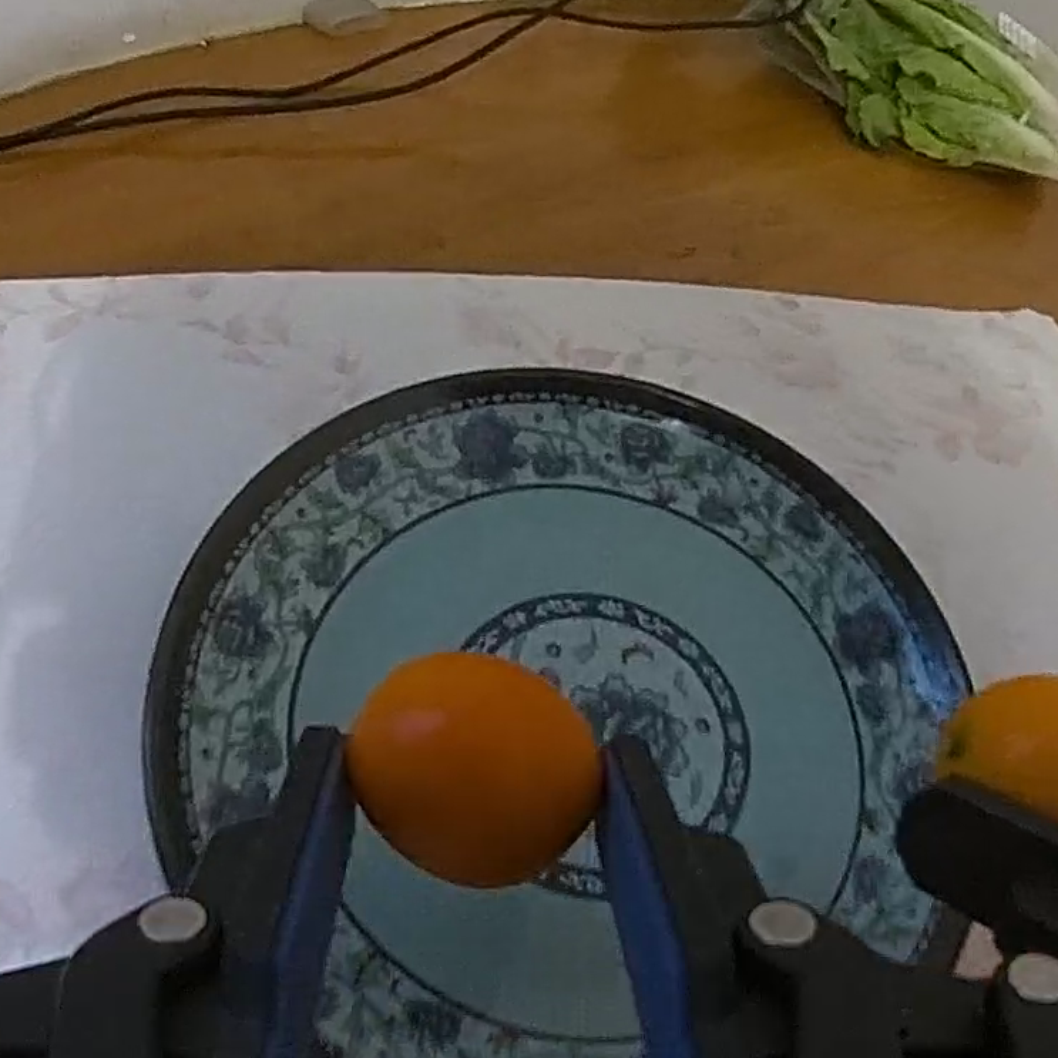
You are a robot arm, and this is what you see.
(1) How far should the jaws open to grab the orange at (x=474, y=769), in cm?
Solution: About 3.3 centimeters, judging by the image.
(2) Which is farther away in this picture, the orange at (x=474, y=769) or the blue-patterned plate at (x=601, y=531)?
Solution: The blue-patterned plate is further.
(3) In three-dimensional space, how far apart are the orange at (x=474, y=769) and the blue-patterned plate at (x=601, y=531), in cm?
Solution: approx 10.8 centimeters
